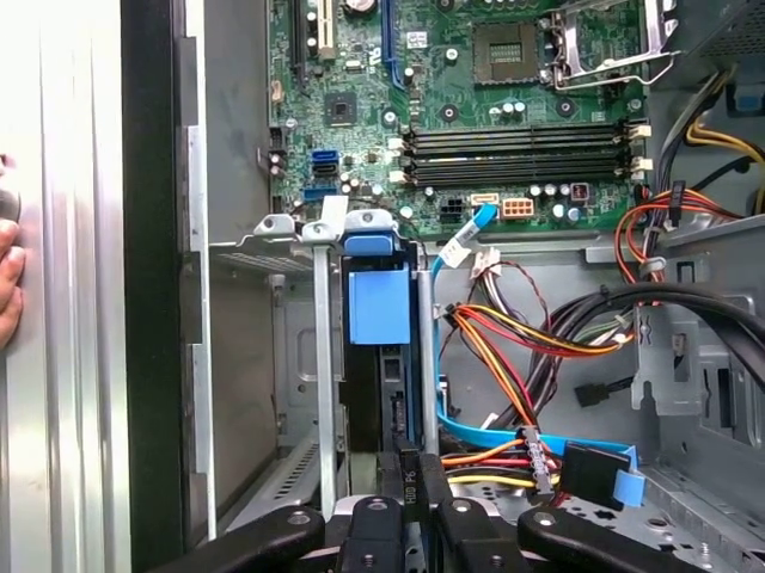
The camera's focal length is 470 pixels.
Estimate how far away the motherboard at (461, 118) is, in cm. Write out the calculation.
Actual size ≈ 24.2 cm
Opposite edges: (270, 118), (641, 118)
Apparent size = 641 − 270 = 371 px
Depth = focal length × actual size ÷ apparent size = 470 × 24.2 ÷ 371 = 30.7 cm
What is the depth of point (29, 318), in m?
0.34
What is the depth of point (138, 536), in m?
0.16
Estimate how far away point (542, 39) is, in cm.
30.6
